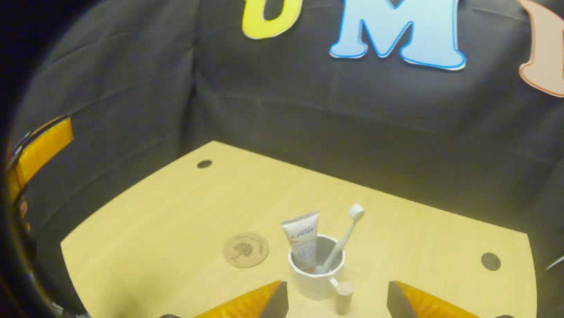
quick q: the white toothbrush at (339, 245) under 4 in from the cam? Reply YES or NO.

NO

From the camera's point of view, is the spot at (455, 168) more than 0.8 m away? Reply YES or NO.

NO

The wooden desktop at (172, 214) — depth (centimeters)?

49.6 cm

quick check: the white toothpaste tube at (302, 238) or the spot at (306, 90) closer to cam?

the white toothpaste tube at (302, 238)

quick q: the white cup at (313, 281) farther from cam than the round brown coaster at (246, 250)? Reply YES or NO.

NO

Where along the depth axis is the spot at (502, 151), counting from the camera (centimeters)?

33.1 cm

